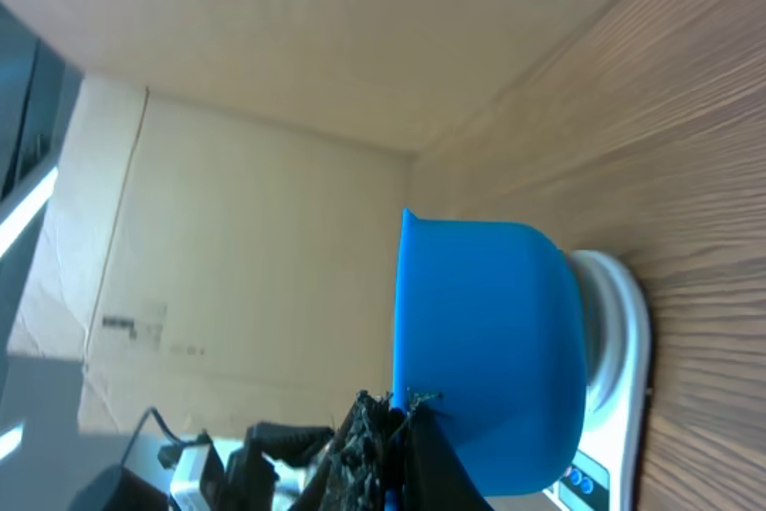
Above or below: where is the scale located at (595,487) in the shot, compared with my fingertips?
Below.
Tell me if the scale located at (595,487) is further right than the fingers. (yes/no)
Yes.
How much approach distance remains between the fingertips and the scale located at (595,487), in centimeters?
16.9 cm.
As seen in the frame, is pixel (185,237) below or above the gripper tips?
Above.
